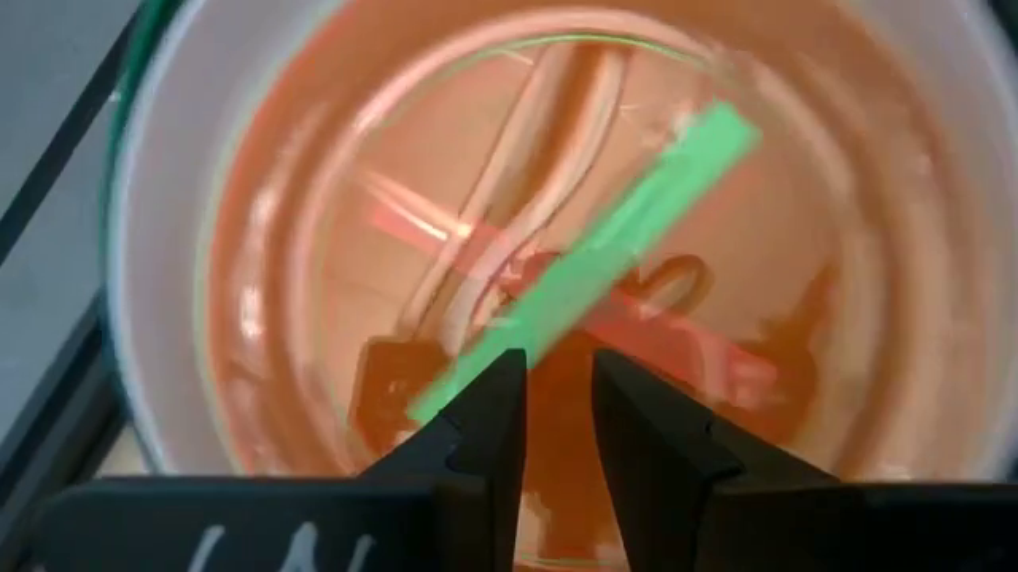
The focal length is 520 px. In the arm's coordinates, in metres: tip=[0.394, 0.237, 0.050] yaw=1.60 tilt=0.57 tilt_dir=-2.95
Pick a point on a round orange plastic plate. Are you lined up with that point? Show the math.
Round orange plastic plate: pixel (525, 207)
Where the gripper would land: (561, 380)
Gap right in the image ≈ -0.007 m
Gap up in the image ≈ 0.037 m
Image right, in the arm's axes = (cos(yaw), sin(yaw)) = (cos(1.60), sin(1.60)) = (-0.029, 1.000)
Image up, in the arm's axes = (-sin(yaw), cos(yaw)) = (-1.000, -0.029)
Move = gap right × image right + gap up × image up = -0.007 × (-0.029, 1.000) + 0.037 × (-1.000, -0.029) = (-0.037, -0.008) m
Goal = tip + move = (0.394, 0.237) + (-0.037, -0.008) = (0.357, 0.229) m
Distance to move = √((-0.037)² + (-0.008)²) = 0.038 m
Lined up (within 0.02 m)? 0.038 ≥ 0.02, so no
